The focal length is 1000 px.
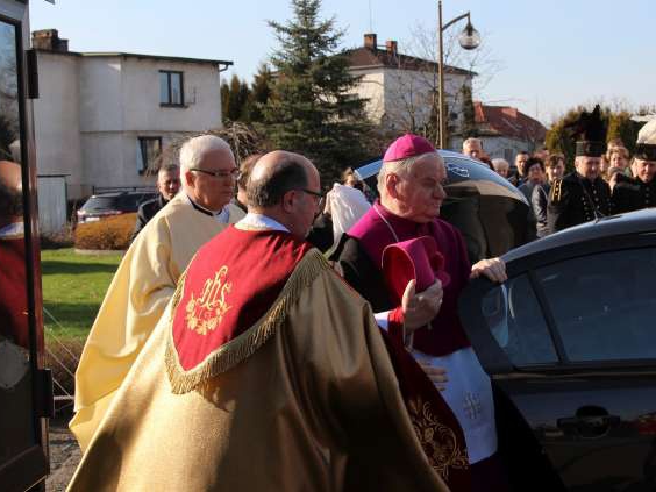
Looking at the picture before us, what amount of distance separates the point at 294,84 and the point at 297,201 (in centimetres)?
3797

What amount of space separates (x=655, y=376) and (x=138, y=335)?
276 centimetres

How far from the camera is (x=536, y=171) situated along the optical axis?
11.6 metres

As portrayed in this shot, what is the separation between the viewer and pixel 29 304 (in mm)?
3574

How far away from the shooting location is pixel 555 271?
383cm

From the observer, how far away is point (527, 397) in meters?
3.73

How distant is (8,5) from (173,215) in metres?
2.30

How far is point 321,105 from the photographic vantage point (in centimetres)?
4103

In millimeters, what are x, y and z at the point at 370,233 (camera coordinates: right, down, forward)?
(168, -51, 3952)

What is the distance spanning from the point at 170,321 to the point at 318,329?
685 millimetres

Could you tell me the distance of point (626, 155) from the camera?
10.2 meters

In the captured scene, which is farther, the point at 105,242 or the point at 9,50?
the point at 105,242

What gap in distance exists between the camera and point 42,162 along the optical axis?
47016 millimetres

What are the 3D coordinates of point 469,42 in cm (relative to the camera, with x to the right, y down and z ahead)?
(331, -477, 2349)

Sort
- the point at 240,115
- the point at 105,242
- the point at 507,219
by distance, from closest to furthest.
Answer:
the point at 507,219
the point at 105,242
the point at 240,115

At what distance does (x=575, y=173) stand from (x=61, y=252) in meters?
20.2

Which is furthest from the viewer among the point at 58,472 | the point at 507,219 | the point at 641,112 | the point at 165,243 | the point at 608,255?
the point at 641,112

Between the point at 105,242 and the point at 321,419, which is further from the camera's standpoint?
the point at 105,242

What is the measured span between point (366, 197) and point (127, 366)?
3866 millimetres

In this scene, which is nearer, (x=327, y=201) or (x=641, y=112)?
(x=327, y=201)

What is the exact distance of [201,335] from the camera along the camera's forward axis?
327cm

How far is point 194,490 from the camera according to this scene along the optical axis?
314 cm

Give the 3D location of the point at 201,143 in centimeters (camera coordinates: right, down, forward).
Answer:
(-68, -56, 542)
